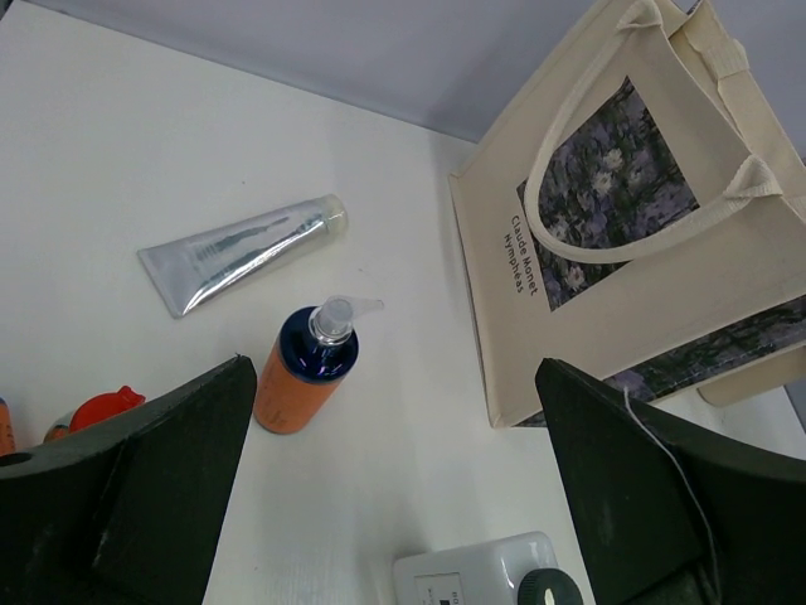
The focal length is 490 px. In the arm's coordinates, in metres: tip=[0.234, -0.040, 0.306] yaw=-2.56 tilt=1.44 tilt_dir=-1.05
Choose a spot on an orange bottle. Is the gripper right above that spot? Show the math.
Orange bottle: at (315, 352)
Going straight down, the gripper lands at: (253, 517)
Offset right in the picture ≈ 0.006 m
Offset up in the picture ≈ 0.081 m
Picture right, in the arm's axes = (cos(yaw), sin(yaw)) = (cos(-2.56), sin(-2.56)) = (-0.836, -0.549)
Picture up, in the arm's axes = (-sin(yaw), cos(yaw)) = (0.549, -0.836)
Move = offset right * picture right + offset up * picture up = 0.006 * (-0.836, -0.549) + 0.081 * (0.549, -0.836) = (0.039, -0.071) m
Goal = tip + move = (0.234, -0.040) + (0.039, -0.071) = (0.273, -0.111) m
Length of the move = sqrt(0.039^2 + (-0.071)^2) = 0.081 m
Lined up (within 0.02 m)? 0.081 >= 0.02, so no
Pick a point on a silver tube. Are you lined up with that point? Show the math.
Silver tube: at (194, 267)
Going straight down, the gripper lands at: (253, 517)
Offset right in the picture ≈ -0.090 m
Offset up in the picture ≈ 0.209 m
Picture right, in the arm's axes = (cos(yaw), sin(yaw)) = (cos(-2.56), sin(-2.56)) = (-0.836, -0.549)
Picture up, in the arm's axes = (-sin(yaw), cos(yaw)) = (0.549, -0.836)
Move = offset right * picture right + offset up * picture up = -0.090 * (-0.836, -0.549) + 0.209 * (0.549, -0.836) = (0.190, -0.125) m
Goal = tip + move = (0.234, -0.040) + (0.190, -0.125) = (0.424, -0.165) m
Length of the move = sqrt(0.190^2 + (-0.125)^2) = 0.227 m
Lined up (within 0.02 m)? 0.227 >= 0.02, so no
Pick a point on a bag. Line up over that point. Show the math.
Bag: at (636, 255)
Going straight down, the gripper lands at: (253, 517)
Offset right in the picture ≈ 0.241 m
Offset up in the picture ≈ 0.183 m
Picture right, in the arm's axes = (cos(yaw), sin(yaw)) = (cos(-2.56), sin(-2.56)) = (-0.836, -0.549)
Picture up, in the arm's axes = (-sin(yaw), cos(yaw)) = (0.549, -0.836)
Move = offset right * picture right + offset up * picture up = 0.241 * (-0.836, -0.549) + 0.183 * (0.549, -0.836) = (-0.101, -0.285) m
Goal = tip + move = (0.234, -0.040) + (-0.101, -0.285) = (0.133, -0.325) m
Length of the move = sqrt((-0.101)^2 + (-0.285)^2) = 0.302 m
Already lined up (within 0.02 m)? 0.302 >= 0.02, so no
